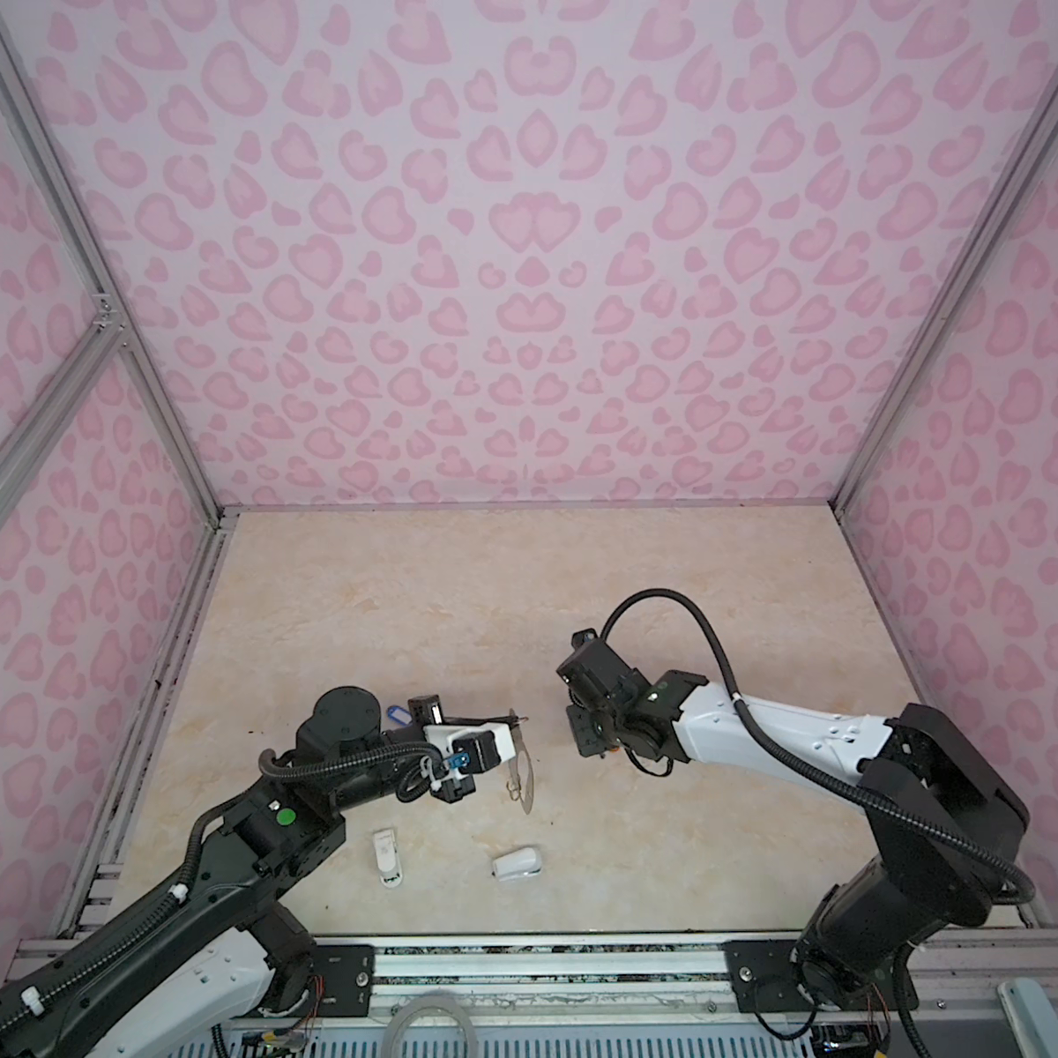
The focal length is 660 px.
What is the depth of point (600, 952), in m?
0.775
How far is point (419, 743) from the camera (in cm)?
62.6
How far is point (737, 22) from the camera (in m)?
0.729
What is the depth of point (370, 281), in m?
0.937
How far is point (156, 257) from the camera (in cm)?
90.5
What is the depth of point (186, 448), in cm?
113.1
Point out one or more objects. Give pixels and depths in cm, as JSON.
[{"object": "aluminium base rail", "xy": [517, 979], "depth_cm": 76.3}, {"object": "aluminium frame post", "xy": [23, 102], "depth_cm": 74.0}]
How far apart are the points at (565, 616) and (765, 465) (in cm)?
47.6
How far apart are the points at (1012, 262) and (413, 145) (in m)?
0.785
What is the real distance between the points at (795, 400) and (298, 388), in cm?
81.6
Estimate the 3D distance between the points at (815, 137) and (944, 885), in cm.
82.6
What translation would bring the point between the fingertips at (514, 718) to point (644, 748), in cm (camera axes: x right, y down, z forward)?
12.5, 1.8, -5.0
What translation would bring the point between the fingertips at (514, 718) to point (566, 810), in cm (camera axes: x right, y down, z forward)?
7.5, 16.5, 18.2
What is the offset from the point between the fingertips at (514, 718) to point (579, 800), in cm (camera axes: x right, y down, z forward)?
9.4, 15.5, 19.3
